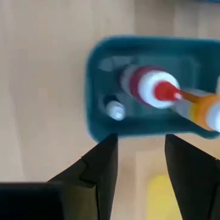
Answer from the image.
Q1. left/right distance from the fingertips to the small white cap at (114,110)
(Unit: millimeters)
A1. Left by 22 millimeters

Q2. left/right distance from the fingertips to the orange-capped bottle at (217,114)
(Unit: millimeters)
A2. Right by 68 millimeters

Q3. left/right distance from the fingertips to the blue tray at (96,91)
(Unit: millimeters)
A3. Left by 44 millimeters

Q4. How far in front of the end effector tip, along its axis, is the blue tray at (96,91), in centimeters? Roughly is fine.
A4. 13 centimeters

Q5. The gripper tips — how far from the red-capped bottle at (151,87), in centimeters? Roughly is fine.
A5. 5 centimeters

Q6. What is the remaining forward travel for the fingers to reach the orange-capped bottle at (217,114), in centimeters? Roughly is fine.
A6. 6 centimeters

